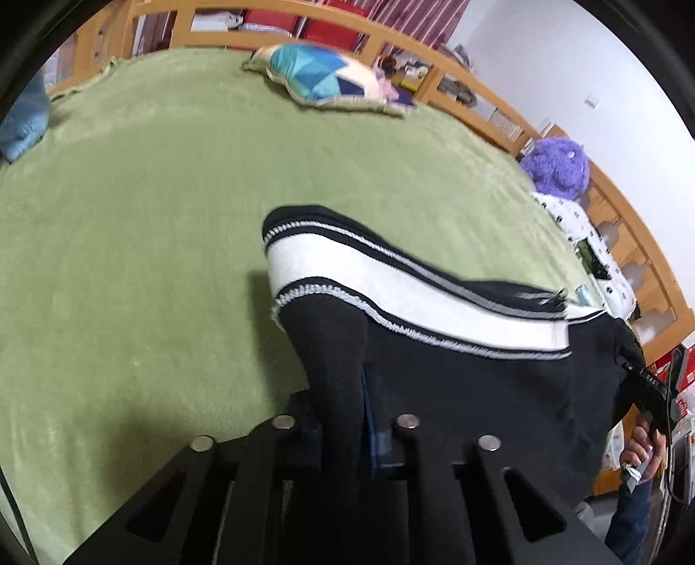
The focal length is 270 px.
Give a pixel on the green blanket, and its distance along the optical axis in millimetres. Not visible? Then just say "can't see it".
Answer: <151, 217>, 161 mm
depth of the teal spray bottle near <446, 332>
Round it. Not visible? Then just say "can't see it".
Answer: can't see it
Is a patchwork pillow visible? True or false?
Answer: True.
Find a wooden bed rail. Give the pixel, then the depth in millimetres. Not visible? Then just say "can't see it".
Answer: <478, 91>, 751 mm
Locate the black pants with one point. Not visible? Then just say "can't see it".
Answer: <457, 382>
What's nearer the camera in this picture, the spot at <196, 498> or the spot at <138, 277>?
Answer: The spot at <196, 498> is nearer.
